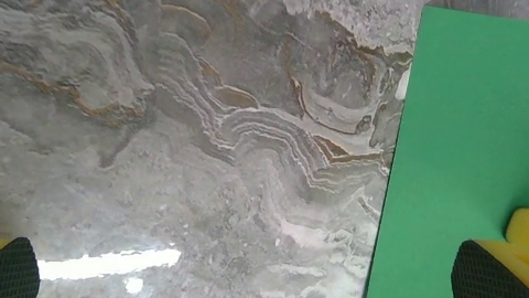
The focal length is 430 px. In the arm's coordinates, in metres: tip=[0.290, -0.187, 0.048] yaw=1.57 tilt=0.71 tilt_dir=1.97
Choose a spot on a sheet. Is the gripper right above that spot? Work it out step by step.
Sheet: pixel (475, 156)
Spot straight below the gripper: (163, 207)
Offset right in the picture ≈ 0.141 m
Offset up in the picture ≈ -0.009 m, ignoring height (the point only appears above the landing spot because of the viewpoint)
Picture right, in the arm's axes = (cos(yaw), sin(yaw)) = (cos(1.57), sin(1.57)) = (0.001, 1.000)
Picture up, in the arm's axes = (-sin(yaw), cos(yaw)) = (-1.000, 0.001)
Move = offset right × picture right + offset up × picture up = 0.141 × (0.001, 1.000) + (-0.009) × (-1.000, 0.001) = (0.009, 0.141) m
New position = tip + move = (0.290, -0.187) + (0.009, 0.141) = (0.299, -0.046) m
Distance to move = √(0.009² + 0.141²) = 0.141 m
Lined up (within 0.02 m)? 0.141 ≥ 0.02, so no
